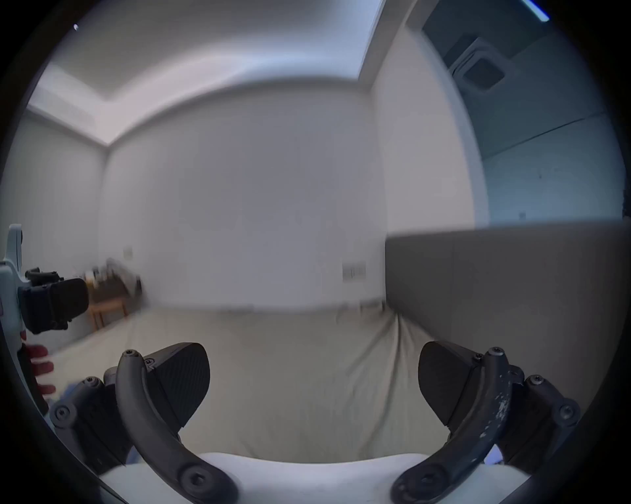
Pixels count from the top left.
The actual distance between pixel (245,241) and pixel (416,292) is close to 1.21 m.
In this image, the depth of pixel (380,313) is roughly 1.31 m.
Relative to the camera, pixel (416,292) sits at a depth of 0.89 m.
The depth of pixel (392,121) is 1.03 m.
Pixel (245,241) has a depth from the camera of 1.35 m.
The camera is separated from pixel (199,146) by 1.34 m.
